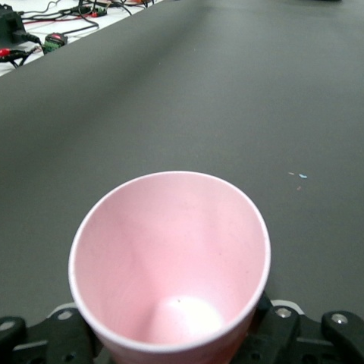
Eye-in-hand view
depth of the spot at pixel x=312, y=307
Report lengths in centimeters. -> 16.3
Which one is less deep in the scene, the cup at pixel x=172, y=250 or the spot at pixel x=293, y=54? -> cup at pixel x=172, y=250
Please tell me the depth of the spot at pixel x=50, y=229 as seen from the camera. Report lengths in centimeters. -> 21.2
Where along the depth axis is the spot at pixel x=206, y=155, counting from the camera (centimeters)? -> 28.4
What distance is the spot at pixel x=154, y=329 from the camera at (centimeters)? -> 15.5
